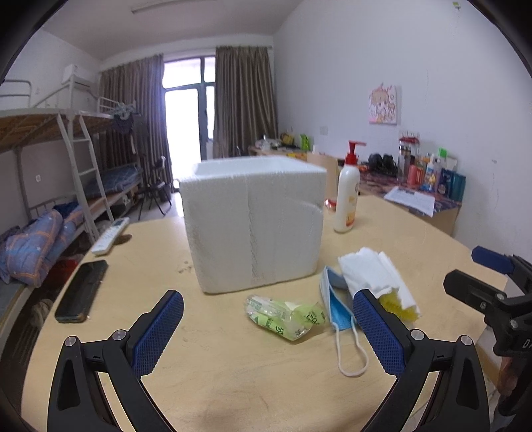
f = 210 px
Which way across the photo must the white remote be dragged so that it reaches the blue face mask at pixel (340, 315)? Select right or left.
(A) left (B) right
B

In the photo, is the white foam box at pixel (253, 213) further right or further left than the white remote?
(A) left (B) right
B

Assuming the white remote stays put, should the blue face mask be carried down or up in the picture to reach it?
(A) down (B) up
B

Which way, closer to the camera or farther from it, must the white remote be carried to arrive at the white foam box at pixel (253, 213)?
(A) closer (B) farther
A

